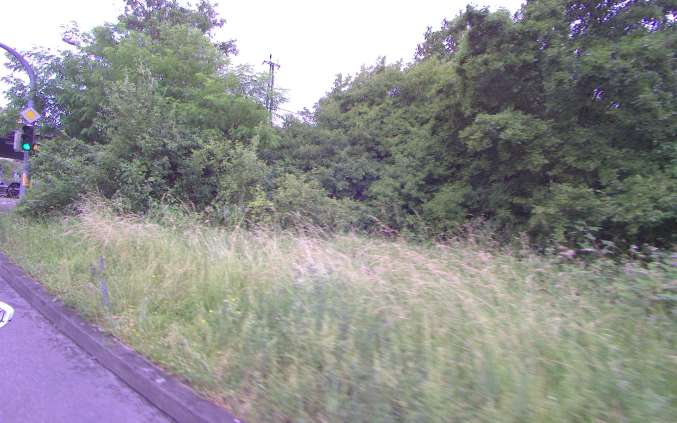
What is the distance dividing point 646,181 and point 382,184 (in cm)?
555

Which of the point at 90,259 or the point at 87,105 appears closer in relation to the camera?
the point at 90,259

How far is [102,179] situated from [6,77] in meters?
8.29

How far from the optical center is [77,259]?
5802 mm

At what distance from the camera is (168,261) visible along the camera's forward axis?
5.21 meters

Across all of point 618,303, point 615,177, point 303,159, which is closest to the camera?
point 618,303

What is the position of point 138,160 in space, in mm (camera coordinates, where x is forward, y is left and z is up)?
(8680, 5018, 1447)

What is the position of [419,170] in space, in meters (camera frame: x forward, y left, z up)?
(10.42, -2.38, 1.47)

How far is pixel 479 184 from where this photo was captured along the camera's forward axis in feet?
33.1

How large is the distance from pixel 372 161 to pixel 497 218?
4.25m

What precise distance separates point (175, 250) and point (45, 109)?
35.2 ft

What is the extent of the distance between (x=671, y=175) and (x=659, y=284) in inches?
148

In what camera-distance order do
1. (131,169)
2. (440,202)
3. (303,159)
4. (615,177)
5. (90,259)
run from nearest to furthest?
(90,259) < (615,177) < (131,169) < (440,202) < (303,159)

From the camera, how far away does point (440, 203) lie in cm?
963

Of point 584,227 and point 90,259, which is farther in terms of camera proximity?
point 584,227

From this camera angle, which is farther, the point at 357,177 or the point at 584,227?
the point at 357,177

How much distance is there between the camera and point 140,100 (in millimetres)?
8952

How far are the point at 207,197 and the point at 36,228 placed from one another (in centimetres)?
364

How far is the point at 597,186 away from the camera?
8.23 meters

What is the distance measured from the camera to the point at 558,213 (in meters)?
6.95

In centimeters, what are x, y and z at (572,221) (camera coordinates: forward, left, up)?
(682, -456, -2)

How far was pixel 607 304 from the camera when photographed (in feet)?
14.8

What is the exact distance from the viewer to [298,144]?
11.8 metres
